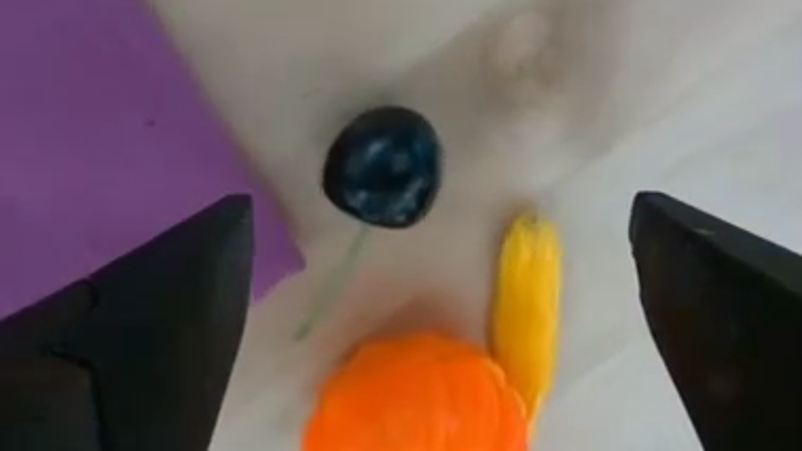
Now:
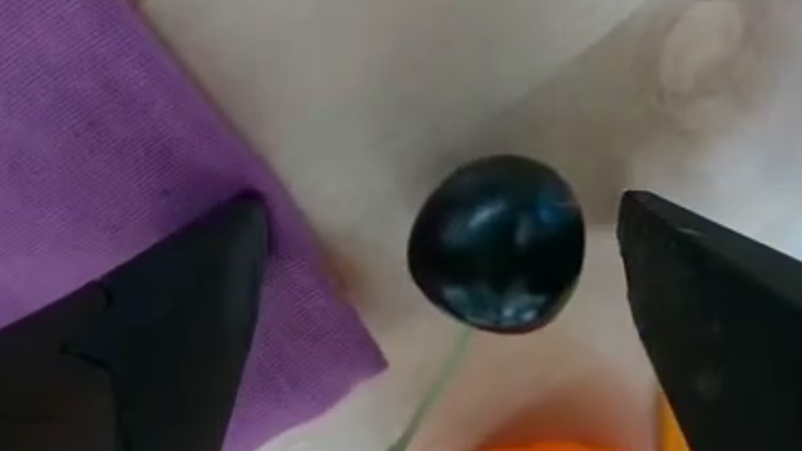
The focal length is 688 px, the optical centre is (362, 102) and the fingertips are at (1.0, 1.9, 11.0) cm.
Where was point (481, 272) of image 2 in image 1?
[374, 186]
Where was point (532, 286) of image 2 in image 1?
[409, 195]
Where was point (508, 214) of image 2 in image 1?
[392, 148]
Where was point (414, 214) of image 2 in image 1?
[327, 147]
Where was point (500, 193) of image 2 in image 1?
[387, 133]
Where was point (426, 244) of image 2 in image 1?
[335, 168]
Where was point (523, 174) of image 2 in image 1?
[404, 120]
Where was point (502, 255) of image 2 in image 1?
[388, 175]
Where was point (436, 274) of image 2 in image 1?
[343, 188]
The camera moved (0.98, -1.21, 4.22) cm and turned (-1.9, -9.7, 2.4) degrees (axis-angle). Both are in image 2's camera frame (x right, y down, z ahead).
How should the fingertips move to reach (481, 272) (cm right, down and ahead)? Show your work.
Match in image 1: (374, 186)
Lens distortion: small
Without the rotation = (374, 186) rotated by (1.9, 9.7, -2.4) degrees = (495, 161)
Disparity in y = 161 - 272 = -111 px
Pixels from centre = 161 - 102 = 59 px
Depth = (focal length * move down - pixels from centre * move ahead) / disparity = (688 * (-1.21) - 59 * 4.22) / (-111) = (-832.48 - 248.98) / (-111) = -1081.46 / (-111) = 9.7 cm
Right of the camera = (x - centre x) * depth / focal length = (481 - 362) * 9.7 / 688 = 1.7 cm
Down from the camera = (y - centre y) * depth / focal length = (272 - 102) * 9.7 / 688 = 2.4 cm
Offset = (right, down, depth) - fingertips = (1.7, 2.4, 9.7) - (1.0, 1.9, 11.0) = (0.7, 0.5, -1.3) cm
If I closed now, would that point be between the fingertips? yes
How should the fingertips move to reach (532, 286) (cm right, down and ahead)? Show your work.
Match in image 1: (409, 195)
Lens distortion: small
Without the rotation = (409, 195) rotated by (1.9, 9.7, -2.4) degrees = (532, 169)
Disparity in y = 169 - 286 = -117 px
Pixels from centre = 169 - 102 = 67 px
Depth = (focal length * move down - pixels from centre * move ahead) / disparity = (688 * (-1.21) - 67 * 4.22) / (-117) = (-832.48 - 282.74) / (-117) = -1115.22 / (-117) = 9.5 cm
Right of the camera = (x - centre x) * depth / focal length = (532 - 362) * 9.5 / 688 = 2.3 cm
Down from the camera = (y - centre y) * depth / focal length = (286 - 102) * 9.5 / 688 = 2.5 cm
Offset = (right, down, depth) - fingertips = (2.3, 2.5, 9.5) - (1.0, 1.9, 11.0) = (1.3, 0.6, -1.5) cm
If I closed now, would that point be between the fingertips? yes
